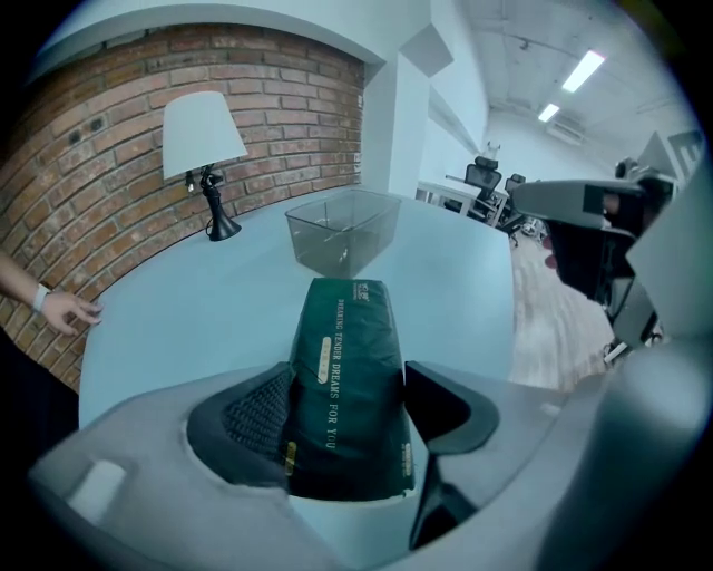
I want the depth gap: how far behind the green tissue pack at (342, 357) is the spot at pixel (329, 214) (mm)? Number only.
253
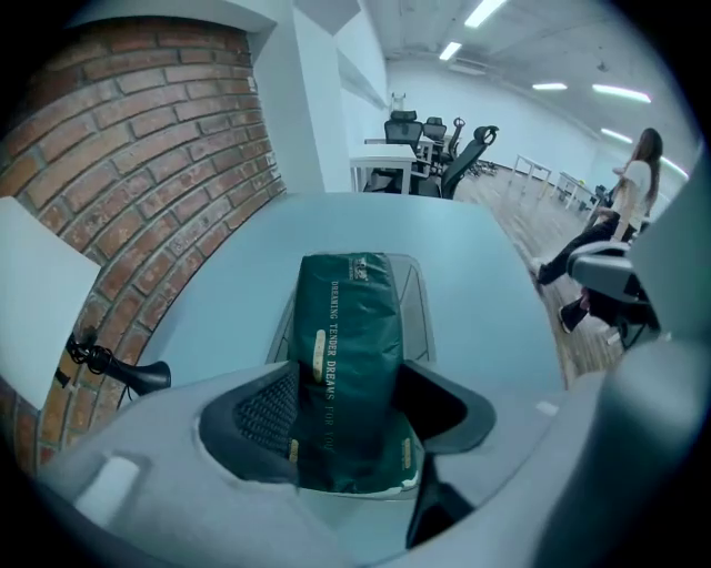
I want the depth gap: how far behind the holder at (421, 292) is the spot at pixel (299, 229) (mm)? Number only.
266
